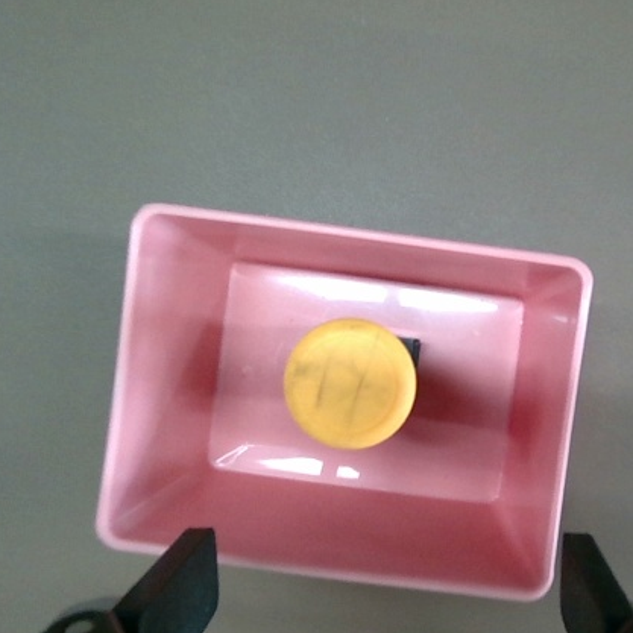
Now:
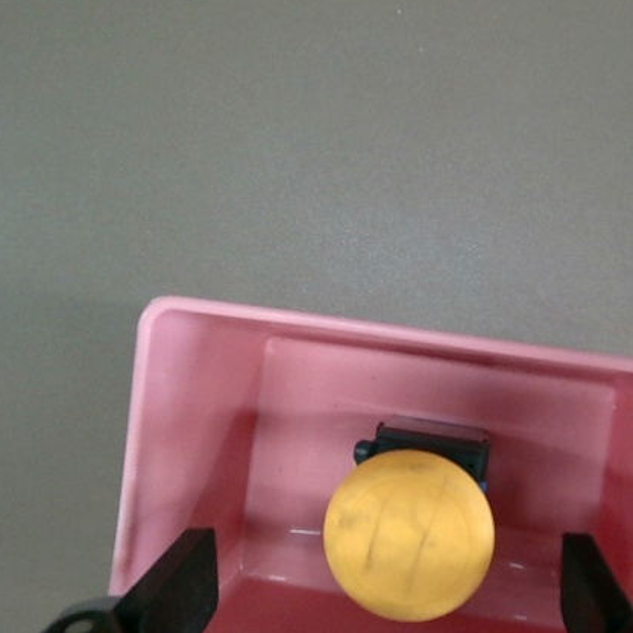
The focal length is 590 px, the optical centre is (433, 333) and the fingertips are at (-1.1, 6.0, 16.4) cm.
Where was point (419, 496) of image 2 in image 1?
[357, 348]
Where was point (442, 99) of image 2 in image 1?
[380, 63]
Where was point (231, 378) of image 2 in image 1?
[203, 291]
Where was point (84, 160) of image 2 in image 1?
[67, 109]
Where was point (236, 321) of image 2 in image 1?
[210, 229]
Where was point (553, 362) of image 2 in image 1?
[468, 254]
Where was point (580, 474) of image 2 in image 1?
[496, 378]
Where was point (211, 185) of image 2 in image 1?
[182, 133]
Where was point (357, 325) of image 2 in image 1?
[312, 226]
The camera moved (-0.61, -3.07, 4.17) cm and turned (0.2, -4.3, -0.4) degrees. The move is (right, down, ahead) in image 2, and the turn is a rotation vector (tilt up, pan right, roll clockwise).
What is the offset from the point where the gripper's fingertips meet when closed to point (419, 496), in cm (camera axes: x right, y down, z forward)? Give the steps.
Match in image 1: (357, 348)
Lens distortion: small
Corrected for the turn = (357, 348) rotated by (-0.2, 4.3, 0.4) degrees = (402, 350)
Parallax in y = 350 − 496 = -146 px
Pixels from centre = 350 − 333 = 17 px
Depth = (focal length × move down − pixels from centre × move ahead) ÷ parallax = (590 × (-3.07) − 17 × 4.17) ÷ (-146) = (-1811.3 − 70.89) ÷ (-146) = -1882.19 ÷ (-146) = 12.9 cm
Right of the camera = (x − centre x) × depth ÷ focal length = (419 − 433) × 12.9 ÷ 590 = -0.3 cm
Down from the camera = (y − centre y) × depth ÷ focal length = (496 − 333) × 12.9 ÷ 590 = 3.6 cm
Offset = (right, down, depth) − fingertips = (-0.3, 3.6, 12.9) − (-1.1, 6.0, 16.4) = (0.8, -2.4, -3.5) cm
Would closing now pinch that exact spot? no
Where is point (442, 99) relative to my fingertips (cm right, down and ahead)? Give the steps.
Match in image 1: (380, 63)
Lens distortion: small
Corrected for the turn = (380, 63) rotated by (-0.2, 4.3, 0.4) degrees = (426, 66)
Parallax in y = 66 − 99 = -33 px
Pixels from centre = 66 − 333 = -267 px
Depth = (focal length × move down − pixels from centre × move ahead) ÷ parallax = (590 × (-3.07) − (-267) × 4.17) ÷ (-33) = (-1811.3 − (-1113.39)) ÷ (-33) = -697.91 ÷ (-33) = 21.1 cm
Right of the camera = (x − centre x) × depth ÷ focal length = (442 − 433) × 21.1 ÷ 590 = 0.3 cm
Down from the camera = (y − centre y) × depth ÷ focal length = (99 − 333) × 21.1 ÷ 590 = -8.4 cm
Offset = (right, down, depth) − fingertips = (0.3, -8.4, 21.1) − (-1.1, 6.0, 16.4) = (1.4, -14.4, 4.7) cm
Would closing now pinch that exact spot? no
